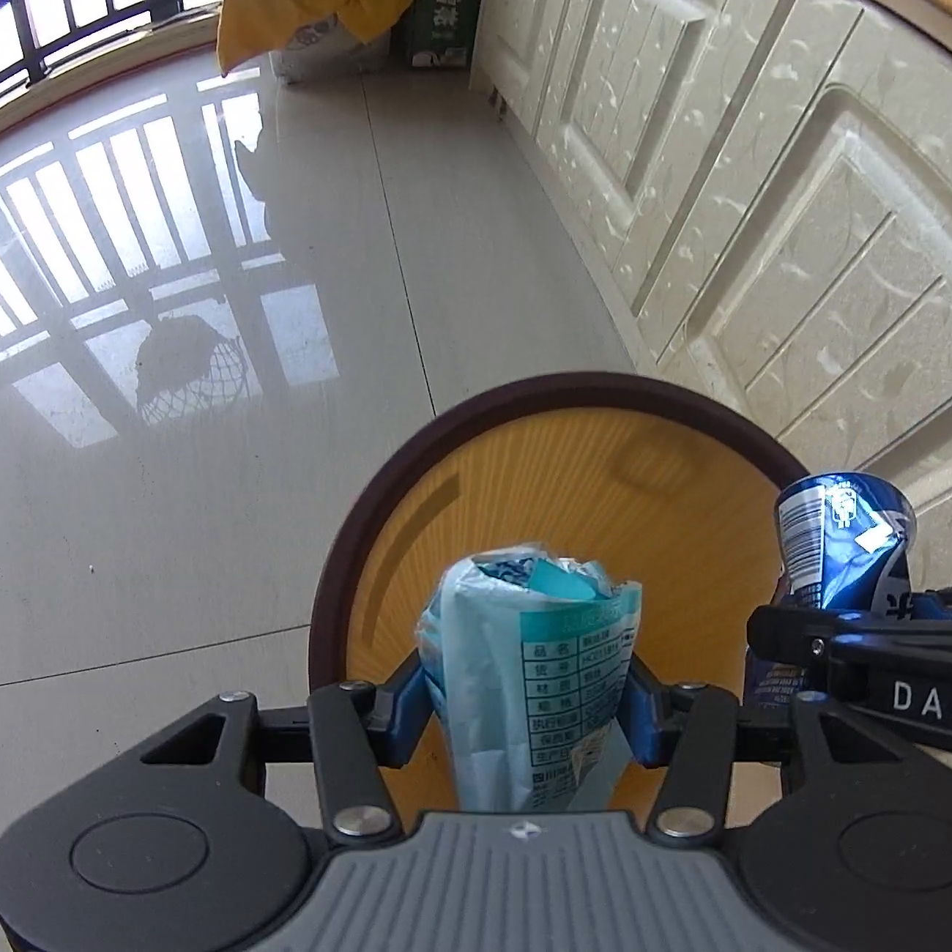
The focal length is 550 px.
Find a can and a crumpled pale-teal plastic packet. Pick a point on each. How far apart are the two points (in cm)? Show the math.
Can: pixel (843, 541), depth ~ 16.2 cm
Crumpled pale-teal plastic packet: pixel (535, 658), depth ~ 11.1 cm
Offset in the image plane ~ 10.8 cm
Depth offset = 16.2 - 11.1 = 5.1 cm
Distance = sqrt(offset in the image plane**2 + depth offset**2) = sqrt(10.8**2 + 5.1**2) = 11.9 cm
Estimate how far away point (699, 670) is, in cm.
36.0
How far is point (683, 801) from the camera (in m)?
0.064
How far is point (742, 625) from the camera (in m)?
0.305
